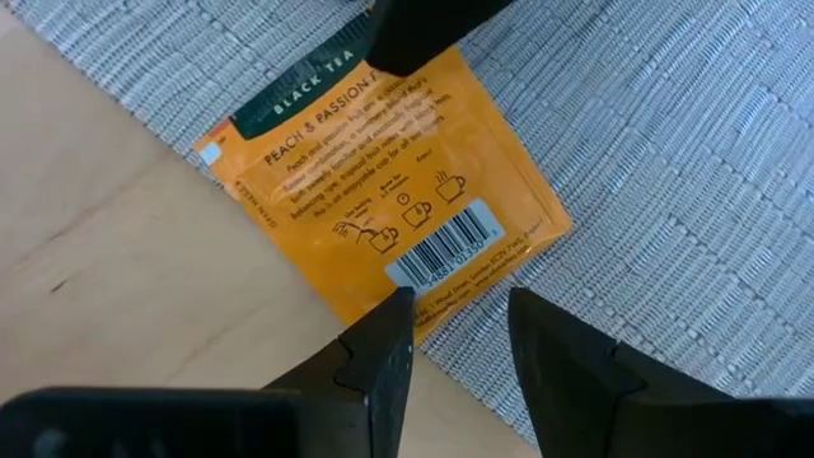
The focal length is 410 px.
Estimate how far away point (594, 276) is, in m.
0.118
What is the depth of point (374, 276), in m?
0.107
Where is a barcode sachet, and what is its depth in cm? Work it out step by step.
Pixel: (471, 233)
Edges: (399, 286), (493, 215)
Span in pixels = √((493 − 399)² + (286 − 215)²) = 118 px
Physical span ≈ 3.1 cm
Depth = focal length × physical span / span in pixels = 410 × 3.1 / 118 = 10.8 cm
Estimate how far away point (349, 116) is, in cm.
10.5
